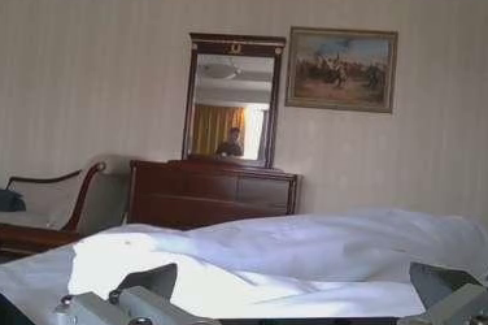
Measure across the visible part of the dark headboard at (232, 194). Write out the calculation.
Real size ≈ 110.3 cm
Edge pixels: (130, 194), (296, 194)
Apparent size = 296 − 130 = 166 px
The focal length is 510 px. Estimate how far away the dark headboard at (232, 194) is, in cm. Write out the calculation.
Depth = focal length × real size / apparent size = 510 × 110.3 / 166 = 338.9 cm
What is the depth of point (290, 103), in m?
3.698
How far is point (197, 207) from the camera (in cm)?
333.8
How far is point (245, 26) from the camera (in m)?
3.773
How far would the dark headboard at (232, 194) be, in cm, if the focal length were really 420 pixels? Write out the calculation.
Depth = focal length × real size / apparent size = 420 × 110.3 / 166 = 279.1 cm
